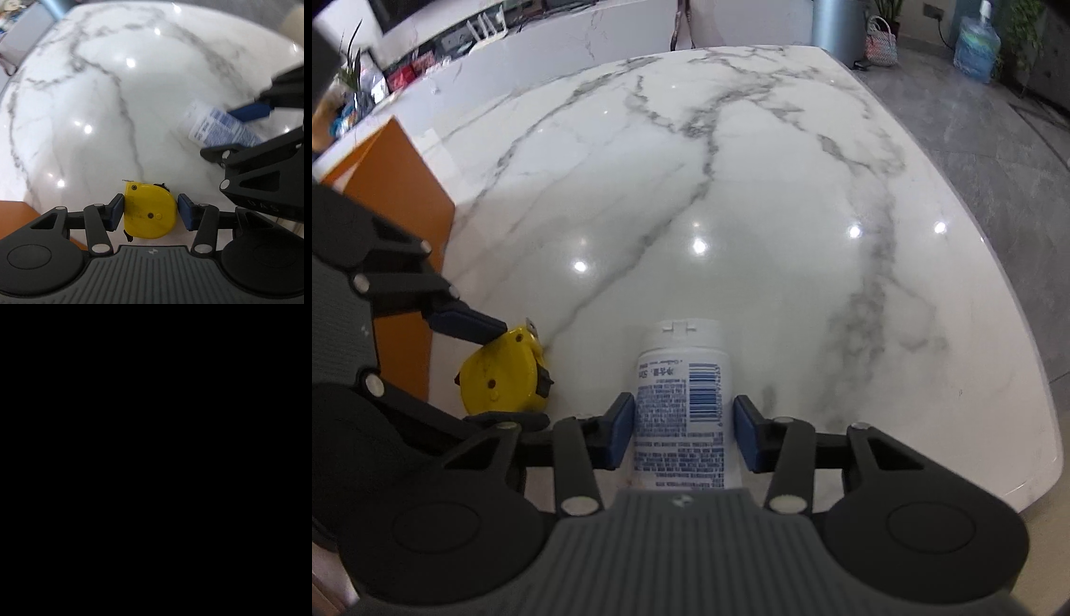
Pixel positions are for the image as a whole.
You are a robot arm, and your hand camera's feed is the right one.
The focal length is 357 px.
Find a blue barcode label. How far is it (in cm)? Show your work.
Location: (703, 391)
Edge pixels: (688, 392), (720, 392)
Size in the image = 720 − 688 = 32 px
Physical size ≈ 1.2 cm
Distance from the camera = focal length × physical size ÷ size in the image = 357 × 1.2 ÷ 32 = 13.4 cm
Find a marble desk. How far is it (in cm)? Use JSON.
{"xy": [786, 200], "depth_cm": 23.3}
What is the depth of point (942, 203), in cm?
22.2
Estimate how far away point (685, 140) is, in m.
0.278
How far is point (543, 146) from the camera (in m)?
0.305
